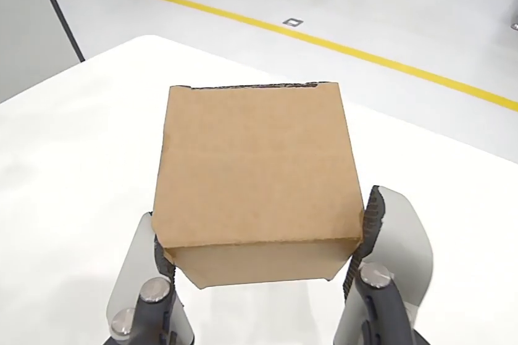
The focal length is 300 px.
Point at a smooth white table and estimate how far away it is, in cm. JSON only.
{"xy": [26, 194], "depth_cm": 35.3}
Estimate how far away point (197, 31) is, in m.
2.097
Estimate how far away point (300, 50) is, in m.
1.902
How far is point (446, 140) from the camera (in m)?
0.398
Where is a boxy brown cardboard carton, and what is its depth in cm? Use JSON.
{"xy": [257, 168], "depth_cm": 12.5}
